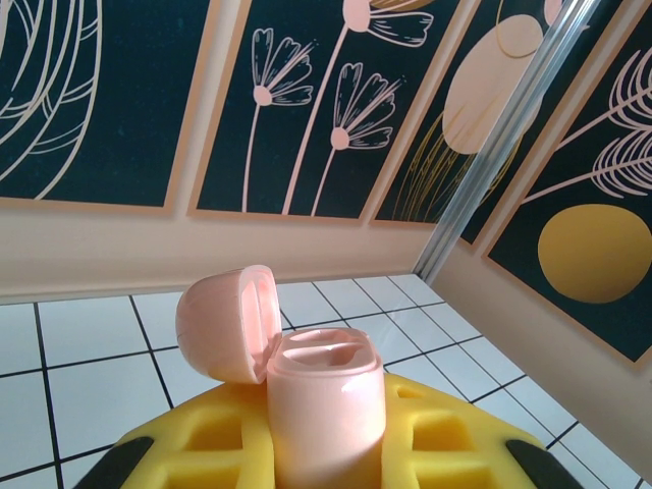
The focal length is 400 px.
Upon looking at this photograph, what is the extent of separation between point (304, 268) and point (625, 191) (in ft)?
1.837

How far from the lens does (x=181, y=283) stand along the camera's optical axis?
0.592m

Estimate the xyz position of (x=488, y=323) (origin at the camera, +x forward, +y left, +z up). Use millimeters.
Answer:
(848, -347, -162)

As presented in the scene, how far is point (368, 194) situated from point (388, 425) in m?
0.661

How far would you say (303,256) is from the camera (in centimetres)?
71.0

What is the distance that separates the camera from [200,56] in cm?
43.2

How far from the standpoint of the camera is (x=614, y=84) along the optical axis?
678mm

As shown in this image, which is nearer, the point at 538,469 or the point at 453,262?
the point at 538,469

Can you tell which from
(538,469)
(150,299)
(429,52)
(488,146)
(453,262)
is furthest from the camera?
(453,262)

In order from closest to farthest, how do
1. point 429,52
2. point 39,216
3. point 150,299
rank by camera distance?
point 39,216 < point 150,299 < point 429,52

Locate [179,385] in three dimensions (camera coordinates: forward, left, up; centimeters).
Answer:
(43.0, 15.5, -14.9)

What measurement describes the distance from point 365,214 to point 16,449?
57.3 cm

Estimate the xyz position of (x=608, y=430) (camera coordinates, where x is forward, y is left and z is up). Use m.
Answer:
(0.681, -0.486, -0.314)

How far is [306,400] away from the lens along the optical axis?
0.062m

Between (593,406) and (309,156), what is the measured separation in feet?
2.143

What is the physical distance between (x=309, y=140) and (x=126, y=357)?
36.2 centimetres

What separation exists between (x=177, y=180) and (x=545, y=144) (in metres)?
0.670

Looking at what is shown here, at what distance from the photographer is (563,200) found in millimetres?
741

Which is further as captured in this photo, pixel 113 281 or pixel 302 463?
pixel 113 281

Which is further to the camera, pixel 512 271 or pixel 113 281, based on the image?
pixel 512 271

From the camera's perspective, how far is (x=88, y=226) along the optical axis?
470mm

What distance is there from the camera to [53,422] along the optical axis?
35.0 centimetres

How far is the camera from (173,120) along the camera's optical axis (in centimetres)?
45.6
